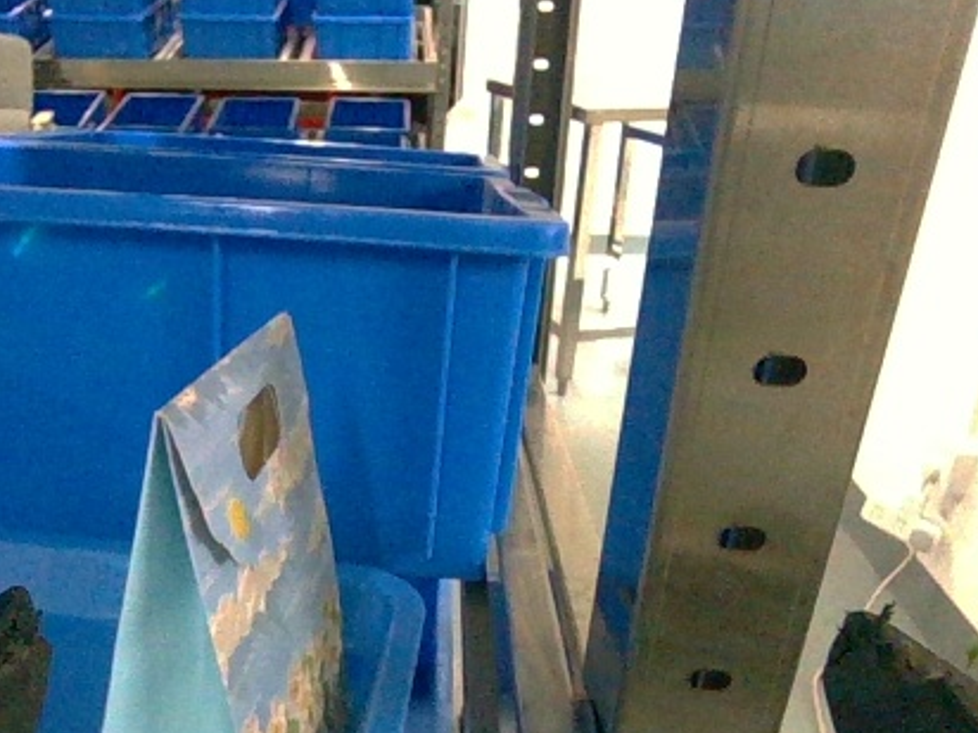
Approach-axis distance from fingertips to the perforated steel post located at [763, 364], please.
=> Around 13.1 centimetres forward.
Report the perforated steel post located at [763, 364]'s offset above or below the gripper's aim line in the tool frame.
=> Go 3.6 centimetres down.
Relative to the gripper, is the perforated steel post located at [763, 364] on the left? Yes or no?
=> No.
